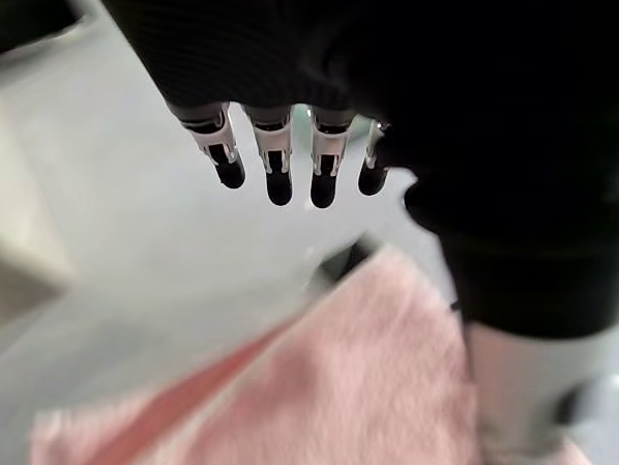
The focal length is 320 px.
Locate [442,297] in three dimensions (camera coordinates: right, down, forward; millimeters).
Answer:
(135, 67, 323)

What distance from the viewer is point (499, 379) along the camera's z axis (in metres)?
0.119

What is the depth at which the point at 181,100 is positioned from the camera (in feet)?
0.313

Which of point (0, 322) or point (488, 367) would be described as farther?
point (0, 322)

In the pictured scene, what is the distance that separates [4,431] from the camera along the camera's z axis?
245 mm

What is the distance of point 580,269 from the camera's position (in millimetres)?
68

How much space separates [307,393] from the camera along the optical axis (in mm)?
254

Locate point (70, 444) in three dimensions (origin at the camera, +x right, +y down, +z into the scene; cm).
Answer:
(-18.2, 16.2, 23.6)

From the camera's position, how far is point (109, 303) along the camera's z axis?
306mm

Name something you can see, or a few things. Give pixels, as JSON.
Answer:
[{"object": "towel", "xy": [313, 397]}]

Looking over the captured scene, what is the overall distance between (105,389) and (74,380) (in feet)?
0.096

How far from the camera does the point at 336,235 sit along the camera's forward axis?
36.1 cm

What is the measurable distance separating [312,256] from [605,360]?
265mm

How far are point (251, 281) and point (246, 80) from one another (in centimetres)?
26.3

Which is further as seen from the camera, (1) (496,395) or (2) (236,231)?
(2) (236,231)

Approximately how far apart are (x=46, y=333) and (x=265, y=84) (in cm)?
33.0

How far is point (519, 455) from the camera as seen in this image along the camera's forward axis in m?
0.164

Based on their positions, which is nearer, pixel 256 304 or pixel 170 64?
pixel 170 64
